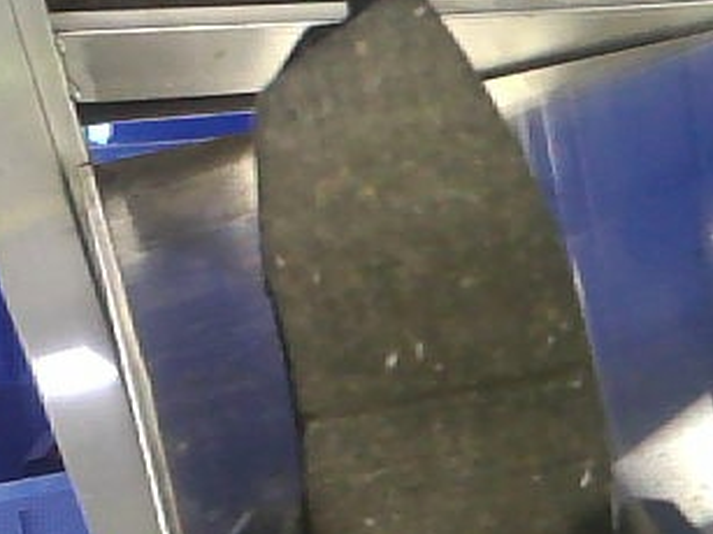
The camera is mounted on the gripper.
Q1. If I'm looking through this camera, how far away is the spot at (31,330)?
A1. 65.3 cm

Q2. what is the distance from camera to the spot at (609,254) minus the distance to the spot at (358,221)
A2. 40.1 cm

Q3. How much is the distance from the spot at (31,330) to the spot at (609,254)?
A3. 32.8 cm

Q4. What's the length of the vector from the spot at (358,221) to the spot at (665,38)?
A4. 64.1 cm

Q5. What's the 3D distance the spot at (159,286) to the spot at (337,435)?
A5. 42.0 cm

Q6. I'm trying to tell which is farther from the camera, the spot at (166,286) or the spot at (665,38).
A6. the spot at (665,38)

Q7. Determine whether the spot at (159,286) is located at a distance greater than 40 cm from the camera.
A7. yes

Q8. i need the depth for the spot at (337,435)
A8. 11.5 cm

